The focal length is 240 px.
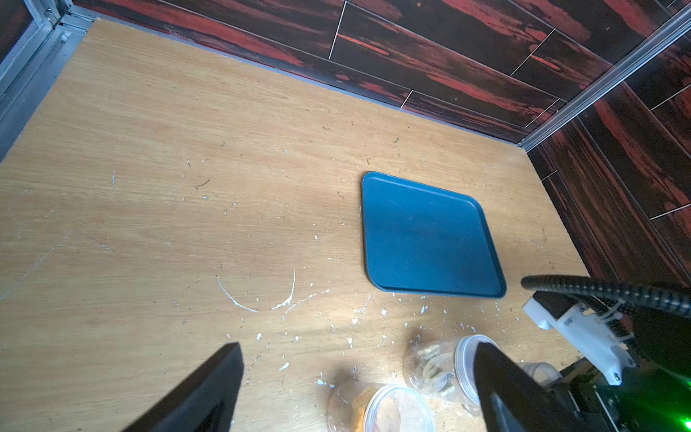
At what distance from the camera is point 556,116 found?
753mm

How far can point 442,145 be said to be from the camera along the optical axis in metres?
0.638

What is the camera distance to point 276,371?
0.284m

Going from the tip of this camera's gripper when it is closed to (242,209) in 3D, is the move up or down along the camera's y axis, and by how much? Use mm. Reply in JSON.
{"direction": "up", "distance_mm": 63}

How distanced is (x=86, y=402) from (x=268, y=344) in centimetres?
15.8

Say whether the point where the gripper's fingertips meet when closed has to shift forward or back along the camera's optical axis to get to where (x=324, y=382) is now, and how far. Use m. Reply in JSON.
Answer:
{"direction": "forward", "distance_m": 0.202}

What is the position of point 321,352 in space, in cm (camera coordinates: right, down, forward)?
(-4.2, 16.1, 31.2)

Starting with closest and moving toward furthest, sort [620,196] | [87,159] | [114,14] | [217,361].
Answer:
[217,361], [87,159], [114,14], [620,196]

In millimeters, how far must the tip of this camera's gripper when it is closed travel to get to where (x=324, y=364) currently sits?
248

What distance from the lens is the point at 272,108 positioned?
0.464 meters

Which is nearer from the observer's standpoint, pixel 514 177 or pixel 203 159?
pixel 203 159

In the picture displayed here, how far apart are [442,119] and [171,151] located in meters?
0.660

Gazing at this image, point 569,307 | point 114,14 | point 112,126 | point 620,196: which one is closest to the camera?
point 569,307

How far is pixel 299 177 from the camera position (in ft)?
1.368

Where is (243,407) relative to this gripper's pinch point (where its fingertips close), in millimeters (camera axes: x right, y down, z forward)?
(-119, 139, 163)

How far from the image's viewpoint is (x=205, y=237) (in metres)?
0.318

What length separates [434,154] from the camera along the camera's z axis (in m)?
0.607

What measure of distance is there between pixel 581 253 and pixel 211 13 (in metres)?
1.034

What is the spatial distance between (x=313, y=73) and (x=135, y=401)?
0.569m

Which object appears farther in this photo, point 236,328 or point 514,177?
point 514,177

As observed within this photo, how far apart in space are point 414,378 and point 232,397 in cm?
30.0

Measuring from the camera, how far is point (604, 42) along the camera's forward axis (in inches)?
22.55

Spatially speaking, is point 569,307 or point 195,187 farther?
point 195,187

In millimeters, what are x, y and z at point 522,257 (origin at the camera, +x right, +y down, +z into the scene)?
(390, 84, 561)

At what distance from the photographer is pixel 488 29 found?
0.510 m

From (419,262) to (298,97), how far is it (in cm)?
39.6

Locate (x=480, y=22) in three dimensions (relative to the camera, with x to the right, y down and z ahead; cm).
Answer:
(25.7, -37.5, 49.4)
